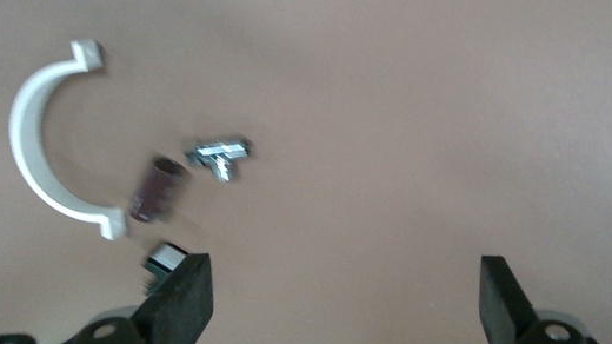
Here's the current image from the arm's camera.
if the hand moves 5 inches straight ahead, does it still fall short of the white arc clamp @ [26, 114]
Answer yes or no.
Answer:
Yes
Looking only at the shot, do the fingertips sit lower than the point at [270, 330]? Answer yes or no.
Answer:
No
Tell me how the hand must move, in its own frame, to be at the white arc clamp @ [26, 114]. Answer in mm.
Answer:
left: 339, up: 31, forward: 292
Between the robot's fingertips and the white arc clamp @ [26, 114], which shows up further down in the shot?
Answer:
The robot's fingertips
